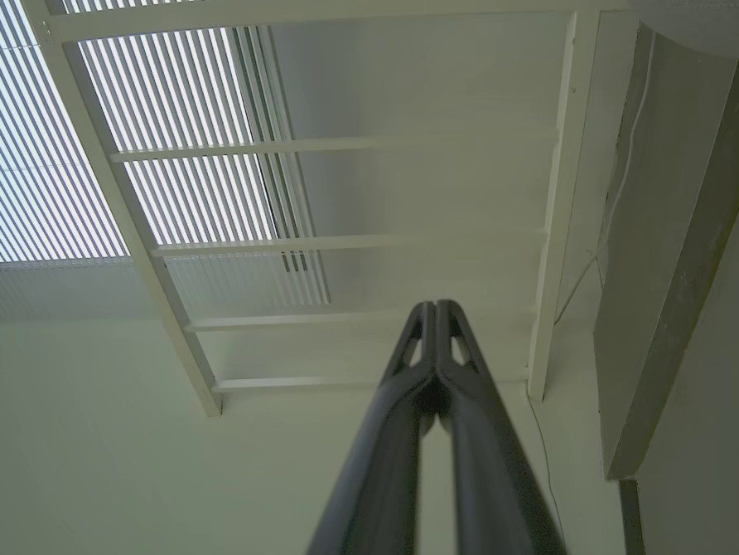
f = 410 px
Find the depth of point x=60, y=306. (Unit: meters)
Around 1.319 meters.
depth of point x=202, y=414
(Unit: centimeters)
Around 112.6 centimeters.
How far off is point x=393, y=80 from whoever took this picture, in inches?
Depth: 34.1 inches.
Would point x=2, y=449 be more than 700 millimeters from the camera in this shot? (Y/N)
Y
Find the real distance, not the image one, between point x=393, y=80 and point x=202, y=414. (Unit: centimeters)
Somewhere around 95.8 centimeters.
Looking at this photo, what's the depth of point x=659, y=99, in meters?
Depth: 0.655 meters.
